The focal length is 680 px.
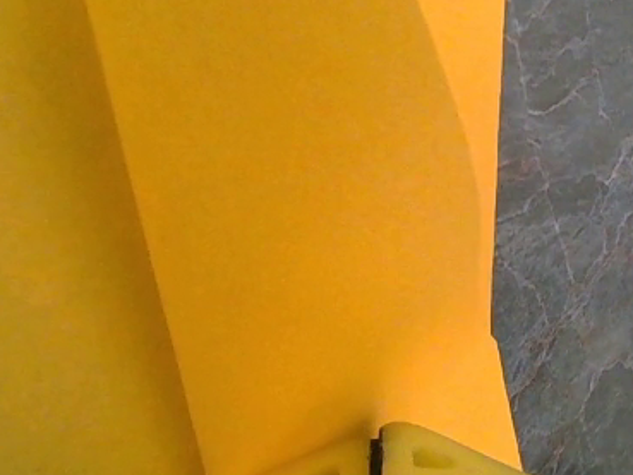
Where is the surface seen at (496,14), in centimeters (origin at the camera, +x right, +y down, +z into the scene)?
(2.7, -3.4, 9.9)

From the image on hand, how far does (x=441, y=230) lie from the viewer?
3.48 inches

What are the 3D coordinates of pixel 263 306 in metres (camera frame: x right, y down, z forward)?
(-0.006, 0.007, 0.075)

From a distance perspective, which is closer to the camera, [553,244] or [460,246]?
[460,246]

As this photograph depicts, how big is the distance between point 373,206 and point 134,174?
1.10 inches

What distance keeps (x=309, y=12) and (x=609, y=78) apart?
79mm

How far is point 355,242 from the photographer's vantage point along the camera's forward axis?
0.080 metres

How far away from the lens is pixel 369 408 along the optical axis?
0.291ft

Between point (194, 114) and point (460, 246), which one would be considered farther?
point (460, 246)

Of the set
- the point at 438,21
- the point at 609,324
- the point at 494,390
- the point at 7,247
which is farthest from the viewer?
the point at 609,324

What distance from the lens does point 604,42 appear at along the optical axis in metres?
0.120

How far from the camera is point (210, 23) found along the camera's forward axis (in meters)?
0.063

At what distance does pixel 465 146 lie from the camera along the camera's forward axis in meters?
0.086

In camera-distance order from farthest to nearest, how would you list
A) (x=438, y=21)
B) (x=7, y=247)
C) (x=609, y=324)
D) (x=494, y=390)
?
(x=609, y=324) → (x=494, y=390) → (x=438, y=21) → (x=7, y=247)

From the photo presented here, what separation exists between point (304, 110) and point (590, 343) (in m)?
0.091

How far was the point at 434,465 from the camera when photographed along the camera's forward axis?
0.081 m

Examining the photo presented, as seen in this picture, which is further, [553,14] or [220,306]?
[553,14]

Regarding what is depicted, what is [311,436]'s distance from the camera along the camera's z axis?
0.272 ft

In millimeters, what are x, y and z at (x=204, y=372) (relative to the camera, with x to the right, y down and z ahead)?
(-12, 14, 73)

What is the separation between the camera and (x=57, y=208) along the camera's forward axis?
6.4cm

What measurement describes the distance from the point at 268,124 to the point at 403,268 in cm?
2.8
